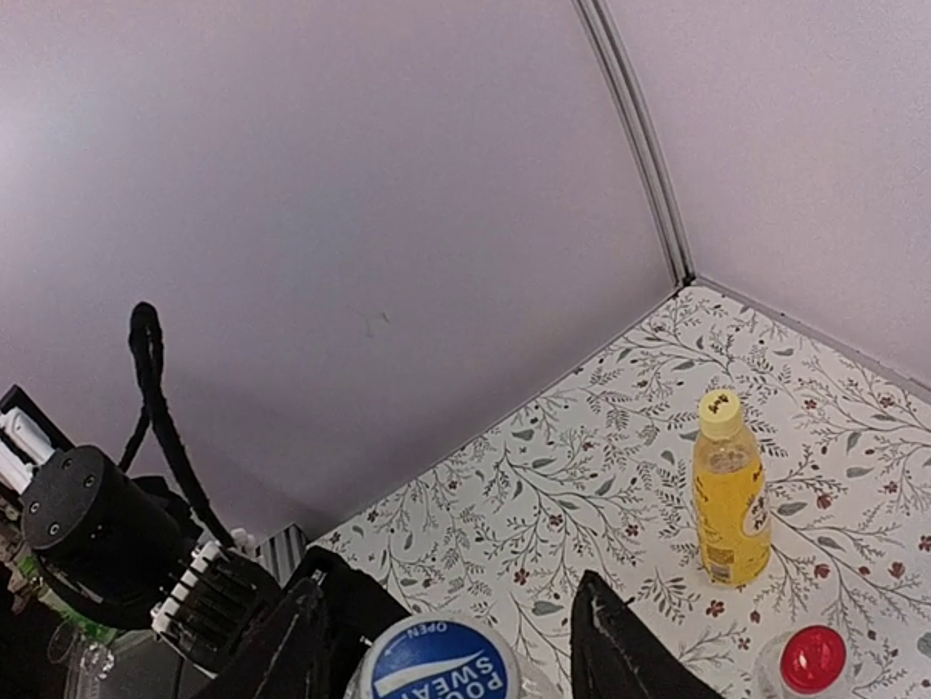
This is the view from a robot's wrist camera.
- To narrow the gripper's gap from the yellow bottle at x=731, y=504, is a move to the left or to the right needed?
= right
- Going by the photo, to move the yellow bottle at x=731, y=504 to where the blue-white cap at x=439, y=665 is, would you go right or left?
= left
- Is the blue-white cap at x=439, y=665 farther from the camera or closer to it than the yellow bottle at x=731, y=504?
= closer
